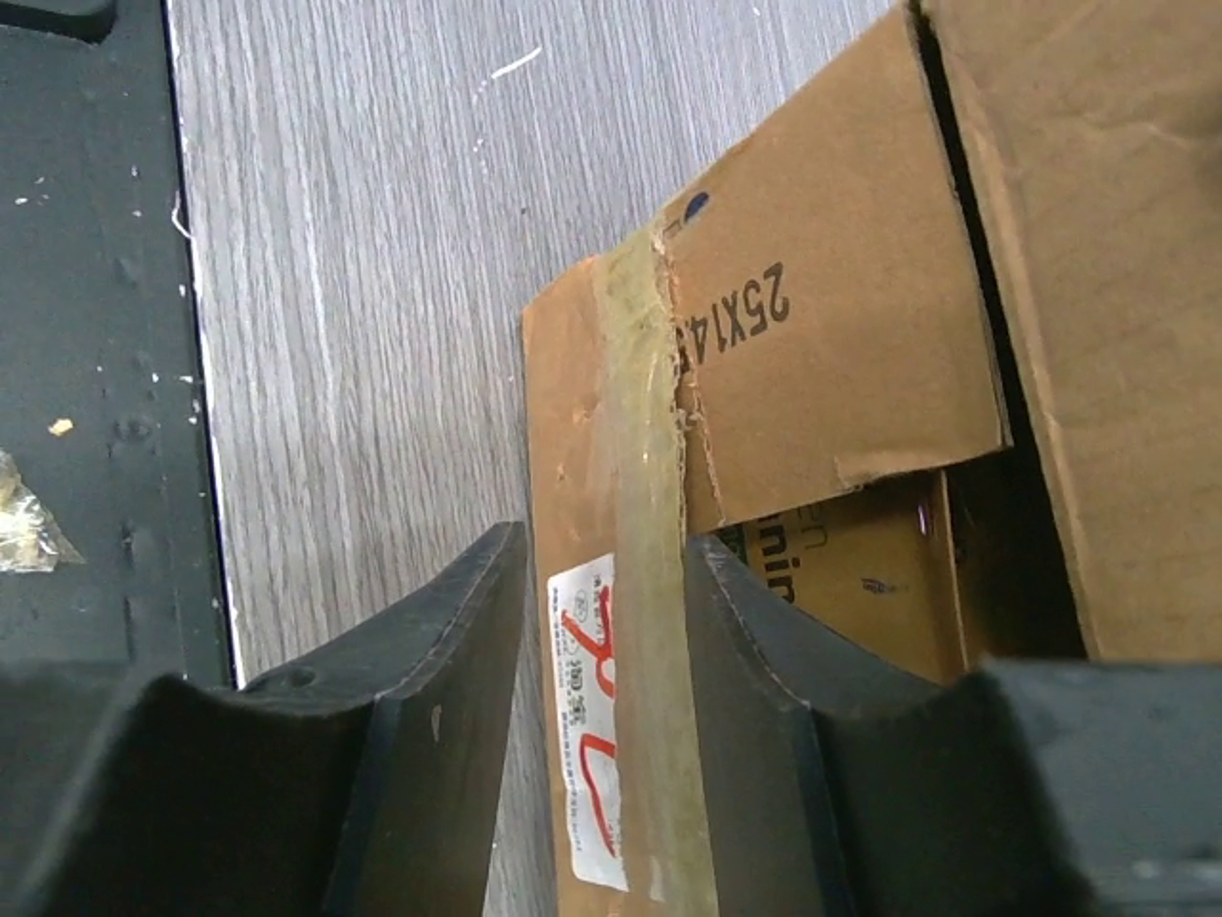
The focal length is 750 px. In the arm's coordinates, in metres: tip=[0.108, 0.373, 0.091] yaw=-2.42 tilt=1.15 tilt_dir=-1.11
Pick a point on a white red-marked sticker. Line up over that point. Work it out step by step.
White red-marked sticker: at (583, 591)
Going straight down, the gripper lands at: (467, 567)
Offset right in the image ≈ 0.013 m
Offset up in the image ≈ -0.008 m
Image right, in the arm's axes = (cos(yaw), sin(yaw)) = (cos(-2.42), sin(-2.42)) = (-0.751, -0.661)
Image up, in the arm's axes = (-sin(yaw), cos(yaw)) = (0.661, -0.751)
Move = offset right · image right + offset up · image up = 0.013 · (-0.751, -0.661) + (-0.008) · (0.661, -0.751) = (-0.015, -0.003) m
Goal = tip + move = (0.108, 0.373) + (-0.015, -0.003) = (0.093, 0.370) m
Length of the move = √((-0.015)² + (-0.003)²) = 0.015 m
Lined up to begin with (within 0.02 m)? 0.015 < 0.02, so yes
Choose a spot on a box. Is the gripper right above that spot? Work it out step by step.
Box: at (1089, 104)
Going straight down, the gripper lands at: (467, 567)
Offset right in the image ≈ 0.017 m
Offset up in the image ≈ 0.049 m
Image right, in the arm's axes = (cos(yaw), sin(yaw)) = (cos(-2.42), sin(-2.42)) = (-0.751, -0.661)
Image up, in the arm's axes = (-sin(yaw), cos(yaw)) = (0.661, -0.751)
Move = offset right · image right + offset up · image up = 0.017 · (-0.751, -0.661) + 0.049 · (0.661, -0.751) = (0.020, -0.048) m
Goal = tip + move = (0.108, 0.373) + (0.020, -0.048) = (0.128, 0.325) m
Length of the move = √(0.020² + (-0.048)²) = 0.052 m
Lined up (within 0.02 m)? 0.052 ≥ 0.02, so no
